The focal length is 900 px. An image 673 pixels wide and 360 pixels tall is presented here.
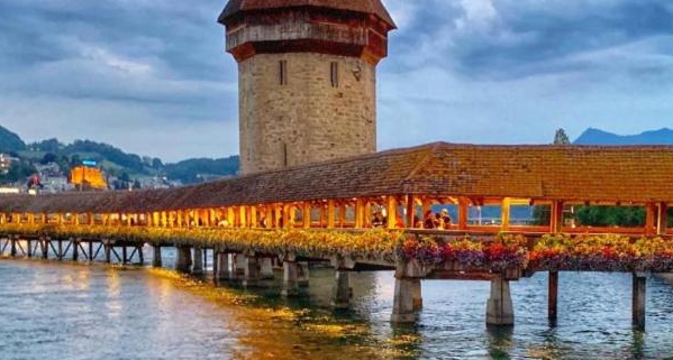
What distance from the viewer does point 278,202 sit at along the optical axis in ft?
118

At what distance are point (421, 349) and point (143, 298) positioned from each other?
18.4 metres

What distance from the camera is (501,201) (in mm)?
27790

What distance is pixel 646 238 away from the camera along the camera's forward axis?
83.2ft

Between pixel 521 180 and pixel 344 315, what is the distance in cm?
973

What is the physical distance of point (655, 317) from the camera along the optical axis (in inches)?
1252

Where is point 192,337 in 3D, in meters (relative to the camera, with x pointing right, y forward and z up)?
(-4.38, 27.64, -4.79)

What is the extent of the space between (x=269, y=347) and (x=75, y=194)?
5753 centimetres

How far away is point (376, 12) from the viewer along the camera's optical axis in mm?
57979

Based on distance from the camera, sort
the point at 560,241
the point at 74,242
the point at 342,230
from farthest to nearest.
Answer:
the point at 74,242, the point at 342,230, the point at 560,241

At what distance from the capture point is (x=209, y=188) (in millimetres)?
49772

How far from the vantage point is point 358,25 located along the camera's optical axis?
57.1 meters

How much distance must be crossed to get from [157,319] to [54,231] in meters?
45.7

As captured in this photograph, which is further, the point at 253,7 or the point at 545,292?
the point at 253,7

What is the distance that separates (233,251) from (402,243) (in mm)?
20194

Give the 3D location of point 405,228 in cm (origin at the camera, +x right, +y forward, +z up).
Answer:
(204, 2664, -143)

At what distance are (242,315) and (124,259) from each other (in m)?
36.1

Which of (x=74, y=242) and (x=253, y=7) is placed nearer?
(x=253, y=7)

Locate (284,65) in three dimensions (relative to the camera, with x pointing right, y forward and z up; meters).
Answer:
(-3.26, 56.67, 7.26)

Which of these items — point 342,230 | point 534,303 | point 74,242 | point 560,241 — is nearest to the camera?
point 560,241

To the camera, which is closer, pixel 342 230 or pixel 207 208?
pixel 342 230

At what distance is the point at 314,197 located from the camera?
32.3 m

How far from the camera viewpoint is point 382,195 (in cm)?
2679
